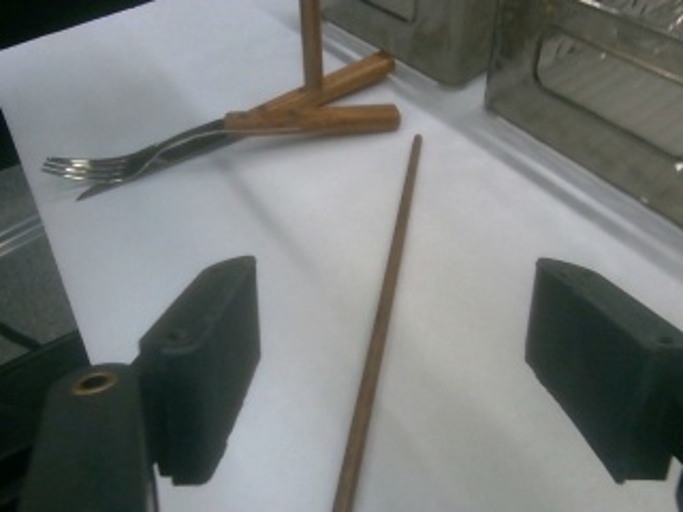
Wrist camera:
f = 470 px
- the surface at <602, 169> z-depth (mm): 222
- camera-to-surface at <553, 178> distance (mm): 234
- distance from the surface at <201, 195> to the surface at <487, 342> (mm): 166
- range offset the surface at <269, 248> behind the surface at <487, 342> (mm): 42
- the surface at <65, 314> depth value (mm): 1047
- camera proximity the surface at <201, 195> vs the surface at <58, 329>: surface at <201, 195>
